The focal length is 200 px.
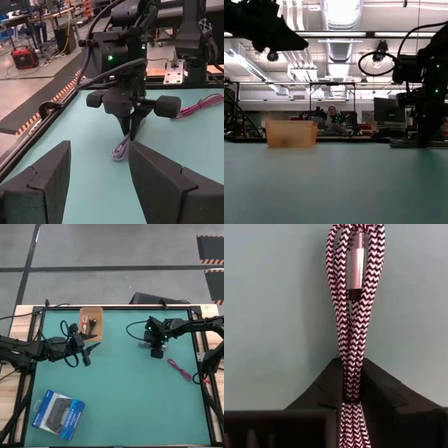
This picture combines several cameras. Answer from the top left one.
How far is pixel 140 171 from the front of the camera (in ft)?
0.300

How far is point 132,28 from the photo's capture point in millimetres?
340

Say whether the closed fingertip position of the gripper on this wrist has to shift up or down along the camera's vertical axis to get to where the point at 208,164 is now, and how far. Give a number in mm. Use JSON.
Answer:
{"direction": "down", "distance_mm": 72}

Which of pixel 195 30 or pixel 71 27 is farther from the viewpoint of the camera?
pixel 71 27

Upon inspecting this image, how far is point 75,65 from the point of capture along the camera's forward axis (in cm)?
362.2

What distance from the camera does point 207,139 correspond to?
432 mm

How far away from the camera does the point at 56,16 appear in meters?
4.332

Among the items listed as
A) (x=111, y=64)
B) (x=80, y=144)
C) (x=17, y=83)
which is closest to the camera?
(x=111, y=64)

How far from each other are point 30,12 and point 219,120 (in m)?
4.433

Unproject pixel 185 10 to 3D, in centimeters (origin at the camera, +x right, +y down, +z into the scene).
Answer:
(16.8, -23.7, 49.9)

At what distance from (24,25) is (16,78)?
53.32 inches

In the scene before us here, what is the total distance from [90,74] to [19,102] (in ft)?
8.844

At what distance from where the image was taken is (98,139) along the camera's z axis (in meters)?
0.479

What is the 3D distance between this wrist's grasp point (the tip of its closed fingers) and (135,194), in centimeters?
26.6

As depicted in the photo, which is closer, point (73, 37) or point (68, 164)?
point (68, 164)

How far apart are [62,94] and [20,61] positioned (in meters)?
1.931

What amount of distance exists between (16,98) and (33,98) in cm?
34.3

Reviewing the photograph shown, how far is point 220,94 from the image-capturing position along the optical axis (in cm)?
54.3

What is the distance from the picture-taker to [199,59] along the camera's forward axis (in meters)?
0.560

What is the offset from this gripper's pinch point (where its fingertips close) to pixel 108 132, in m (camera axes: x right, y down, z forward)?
(-0.004, 0.029, 0.385)

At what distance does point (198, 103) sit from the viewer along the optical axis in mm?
533

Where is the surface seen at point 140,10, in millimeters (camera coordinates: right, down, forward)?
(46, -169, 344)

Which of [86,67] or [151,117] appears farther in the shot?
[151,117]

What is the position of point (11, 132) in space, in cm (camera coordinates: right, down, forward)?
(-111.3, 23.1, 209.4)

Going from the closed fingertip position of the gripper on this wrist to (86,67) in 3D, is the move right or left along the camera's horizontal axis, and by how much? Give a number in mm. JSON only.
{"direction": "left", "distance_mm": 39}

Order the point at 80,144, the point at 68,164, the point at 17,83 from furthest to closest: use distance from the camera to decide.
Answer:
the point at 17,83 → the point at 80,144 → the point at 68,164

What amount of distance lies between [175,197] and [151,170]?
0.016 m
